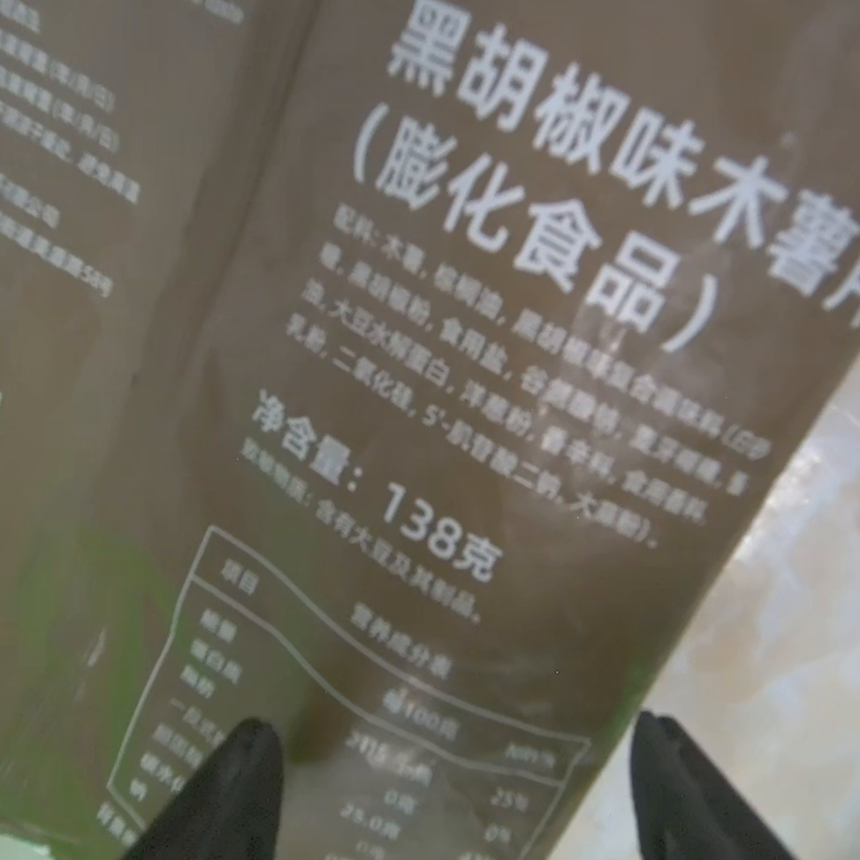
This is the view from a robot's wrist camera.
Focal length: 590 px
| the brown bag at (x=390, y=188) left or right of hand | Left |
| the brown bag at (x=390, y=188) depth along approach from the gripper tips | 2.1 centimeters |
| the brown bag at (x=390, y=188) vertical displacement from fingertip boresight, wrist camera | 7.5 centimeters up |
